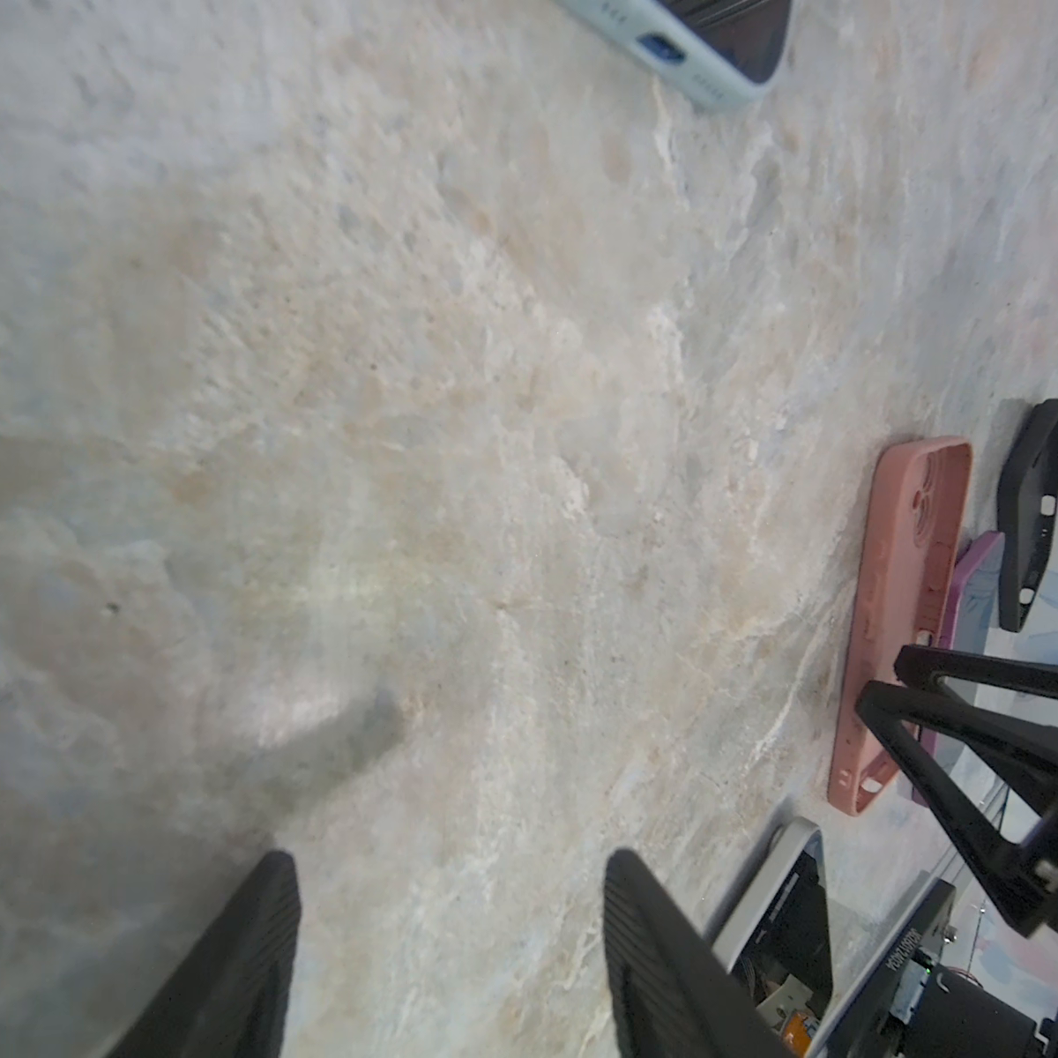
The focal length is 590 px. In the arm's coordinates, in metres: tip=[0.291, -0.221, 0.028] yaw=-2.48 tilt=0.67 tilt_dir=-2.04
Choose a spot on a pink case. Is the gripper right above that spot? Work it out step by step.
Pink case: pixel (920, 487)
Where the gripper would land: (385, 821)
Offset right in the picture ≈ 0.257 m
Offset up in the picture ≈ 0.041 m
Picture right, in the arm's axes = (cos(yaw), sin(yaw)) = (cos(-2.48), sin(-2.48)) = (-0.789, -0.614)
Picture up, in the arm's axes = (-sin(yaw), cos(yaw)) = (0.614, -0.789)
Move = offset right · picture right + offset up · picture up = 0.257 · (-0.789, -0.614) + 0.041 · (0.614, -0.789) = (-0.178, -0.190) m
Target = tip + move = (0.291, -0.221) + (-0.178, -0.190) = (0.113, -0.411) m
Length of the move = √((-0.178)² + (-0.190)²) = 0.260 m
Lined up (within 0.02 m)? 0.260 ≥ 0.02, so no
